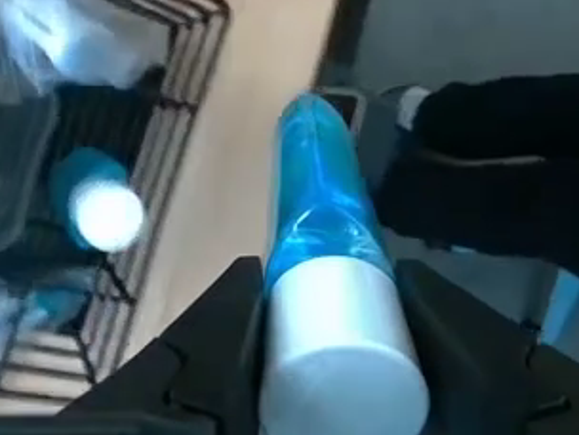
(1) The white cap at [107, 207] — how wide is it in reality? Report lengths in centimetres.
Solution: 2.4 centimetres.
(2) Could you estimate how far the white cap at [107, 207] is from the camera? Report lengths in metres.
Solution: 0.212 metres.
